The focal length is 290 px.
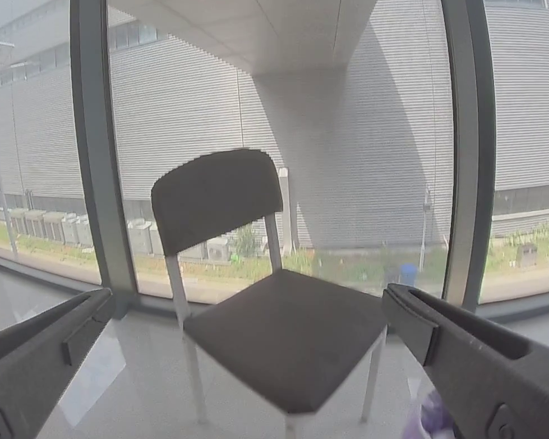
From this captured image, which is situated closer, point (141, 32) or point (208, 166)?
point (208, 166)

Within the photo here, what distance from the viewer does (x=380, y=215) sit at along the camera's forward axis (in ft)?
3.362

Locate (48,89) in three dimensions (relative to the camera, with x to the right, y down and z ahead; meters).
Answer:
(-1.058, -0.557, 1.010)

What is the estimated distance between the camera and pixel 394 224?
1027 mm

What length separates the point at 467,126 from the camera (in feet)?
2.643

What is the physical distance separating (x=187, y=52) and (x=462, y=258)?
122.6 cm

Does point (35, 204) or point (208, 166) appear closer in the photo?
point (208, 166)

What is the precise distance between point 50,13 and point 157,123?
81.2cm

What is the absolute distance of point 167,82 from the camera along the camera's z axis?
96.6 cm

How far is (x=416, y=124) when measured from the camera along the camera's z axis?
2.926 ft

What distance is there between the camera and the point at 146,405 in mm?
845

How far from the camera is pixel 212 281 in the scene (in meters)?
1.235

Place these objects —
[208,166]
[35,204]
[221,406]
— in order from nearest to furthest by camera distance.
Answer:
1. [208,166]
2. [221,406]
3. [35,204]

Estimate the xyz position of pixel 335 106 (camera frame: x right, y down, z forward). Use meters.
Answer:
(0.211, -0.370, 0.915)

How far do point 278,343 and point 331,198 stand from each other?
58.8 centimetres

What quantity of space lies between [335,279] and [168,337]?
2.344 feet

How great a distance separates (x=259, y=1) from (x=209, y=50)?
0.841 ft

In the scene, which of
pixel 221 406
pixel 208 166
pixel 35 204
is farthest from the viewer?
pixel 35 204

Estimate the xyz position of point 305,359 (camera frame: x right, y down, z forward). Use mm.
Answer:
(60, 262, 535)

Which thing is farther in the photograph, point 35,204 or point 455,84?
point 35,204

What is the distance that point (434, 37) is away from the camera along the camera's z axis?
0.772 metres

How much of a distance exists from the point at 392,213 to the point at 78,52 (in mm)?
1312

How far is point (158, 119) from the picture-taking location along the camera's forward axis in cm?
102.5
